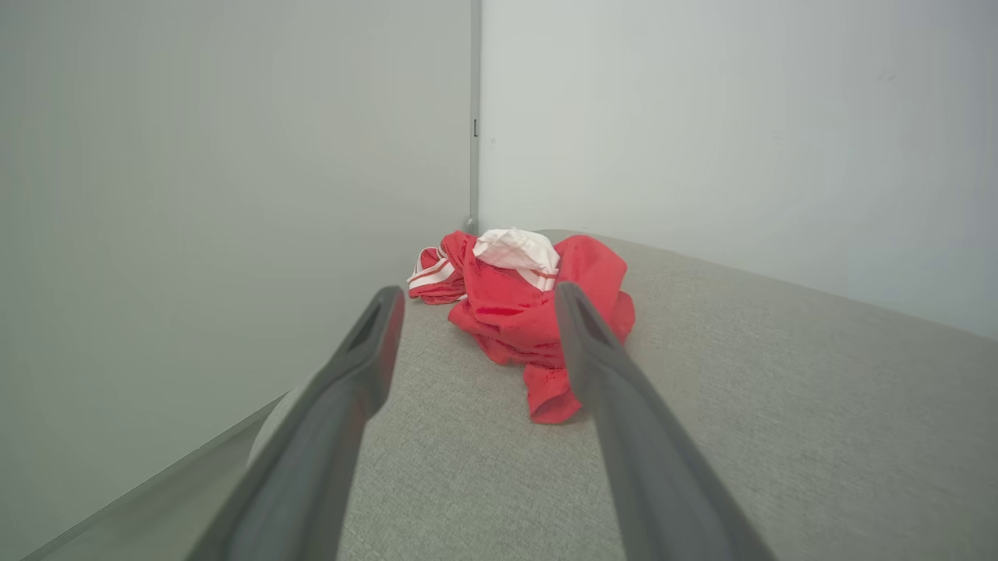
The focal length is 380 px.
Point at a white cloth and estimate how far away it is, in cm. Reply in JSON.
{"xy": [518, 250], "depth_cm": 33.6}
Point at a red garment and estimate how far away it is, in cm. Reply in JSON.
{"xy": [504, 312], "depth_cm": 29.8}
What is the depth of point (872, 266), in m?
0.56
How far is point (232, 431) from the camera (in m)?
0.54
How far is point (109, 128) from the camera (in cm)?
34.7
